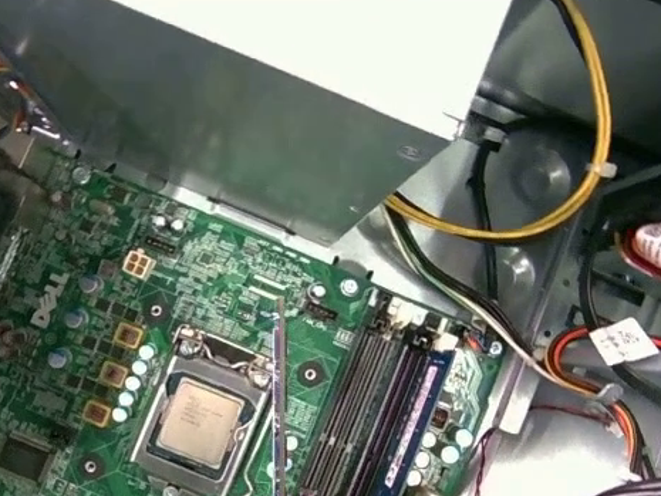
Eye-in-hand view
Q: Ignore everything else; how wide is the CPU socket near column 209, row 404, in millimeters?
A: Roughly 45 millimeters.
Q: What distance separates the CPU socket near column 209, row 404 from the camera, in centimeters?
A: Roughly 24.7 centimeters.
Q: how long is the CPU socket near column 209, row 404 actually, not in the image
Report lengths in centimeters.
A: Roughly 6.7 centimeters.
